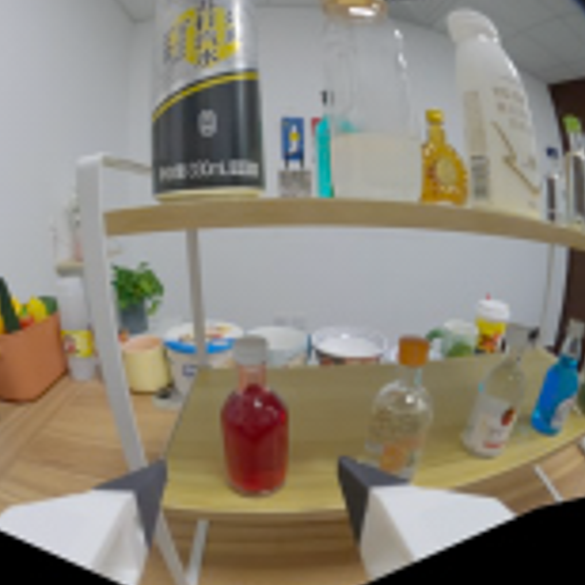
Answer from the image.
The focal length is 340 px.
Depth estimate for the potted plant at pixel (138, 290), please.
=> 125.6 cm
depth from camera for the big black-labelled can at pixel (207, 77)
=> 11.8 cm
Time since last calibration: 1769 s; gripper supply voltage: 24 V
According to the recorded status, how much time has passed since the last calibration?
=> 1769 seconds
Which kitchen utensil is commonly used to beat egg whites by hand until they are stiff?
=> A whisk
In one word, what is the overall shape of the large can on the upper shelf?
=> Cylindrical
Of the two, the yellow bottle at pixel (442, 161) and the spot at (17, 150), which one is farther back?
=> the spot at (17, 150)
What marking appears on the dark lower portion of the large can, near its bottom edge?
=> A line of light-coloured printed text runs across the dark area near the bottom edge.
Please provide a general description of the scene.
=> A two-tier shelf with a white frame and wooden boards holds an assortment of bottles and a large can. Bowls, other containers and a leafy green plant are visible behind it against a pale wall. The two jaws of a gripper extend into the view from the bottom.
